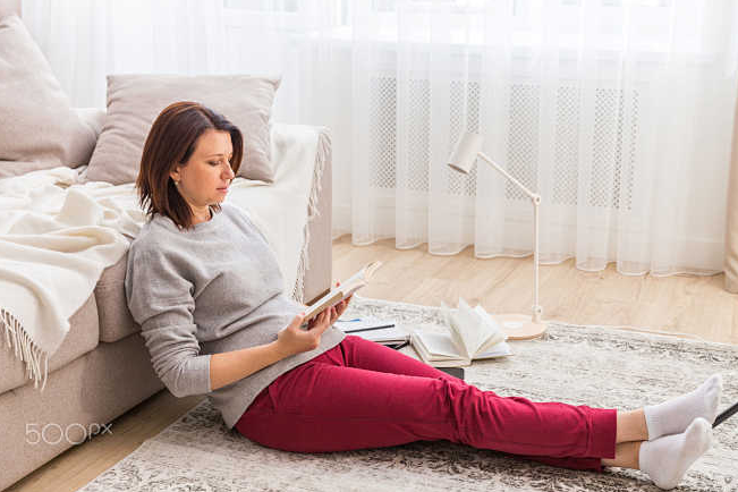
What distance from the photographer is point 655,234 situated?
333 cm

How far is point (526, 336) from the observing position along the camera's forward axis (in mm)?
2654

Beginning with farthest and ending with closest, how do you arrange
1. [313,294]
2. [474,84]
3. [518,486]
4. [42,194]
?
[474,84], [313,294], [42,194], [518,486]

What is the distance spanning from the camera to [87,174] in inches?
107

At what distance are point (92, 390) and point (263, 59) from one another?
2.08m

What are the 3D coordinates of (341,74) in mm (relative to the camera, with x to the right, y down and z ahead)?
(-113, -713, 3719)

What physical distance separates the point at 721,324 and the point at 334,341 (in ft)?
4.69

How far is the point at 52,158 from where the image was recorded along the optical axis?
2.77m

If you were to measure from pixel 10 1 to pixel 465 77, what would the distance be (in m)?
1.71

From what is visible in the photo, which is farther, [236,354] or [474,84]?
[474,84]

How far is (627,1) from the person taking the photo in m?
3.20

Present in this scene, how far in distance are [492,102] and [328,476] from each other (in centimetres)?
197

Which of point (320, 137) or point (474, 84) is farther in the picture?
point (474, 84)

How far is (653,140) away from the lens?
10.7 ft

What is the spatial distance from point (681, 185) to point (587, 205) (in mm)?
344

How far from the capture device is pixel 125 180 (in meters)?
2.68

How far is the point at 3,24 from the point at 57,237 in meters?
1.29

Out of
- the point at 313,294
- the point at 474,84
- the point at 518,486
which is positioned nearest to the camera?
the point at 518,486

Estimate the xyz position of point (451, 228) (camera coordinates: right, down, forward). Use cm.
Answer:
(33, -7, 361)

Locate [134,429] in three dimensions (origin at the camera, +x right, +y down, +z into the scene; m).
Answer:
(-0.55, 0.43, 2.11)

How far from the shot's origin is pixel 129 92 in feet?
9.26

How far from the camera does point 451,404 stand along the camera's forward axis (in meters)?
1.84

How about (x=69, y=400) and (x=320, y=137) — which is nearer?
(x=69, y=400)
